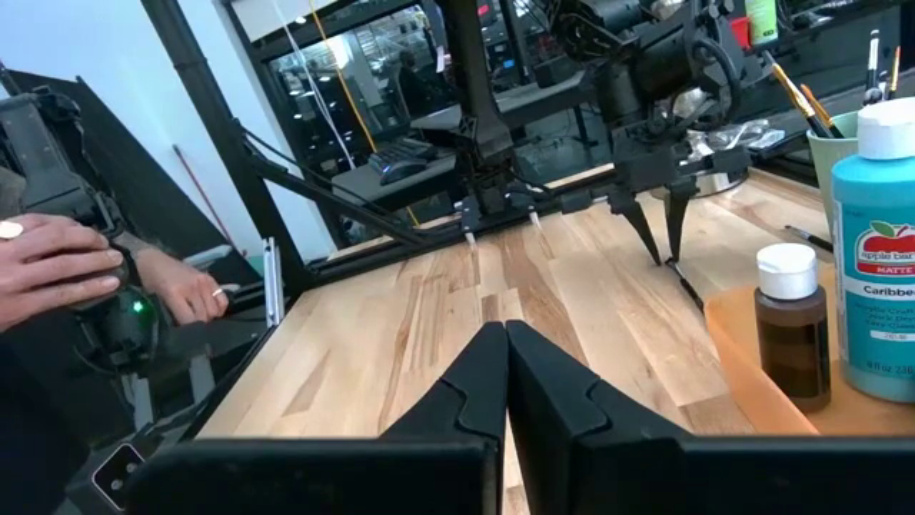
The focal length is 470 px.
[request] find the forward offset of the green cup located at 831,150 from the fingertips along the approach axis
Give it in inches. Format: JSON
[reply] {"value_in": 10.7}
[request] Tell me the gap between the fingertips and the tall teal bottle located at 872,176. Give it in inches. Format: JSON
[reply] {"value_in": 8.7}
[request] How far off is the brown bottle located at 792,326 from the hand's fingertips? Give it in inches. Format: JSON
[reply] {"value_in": 8.5}
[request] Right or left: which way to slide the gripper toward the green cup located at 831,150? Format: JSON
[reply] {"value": "right"}
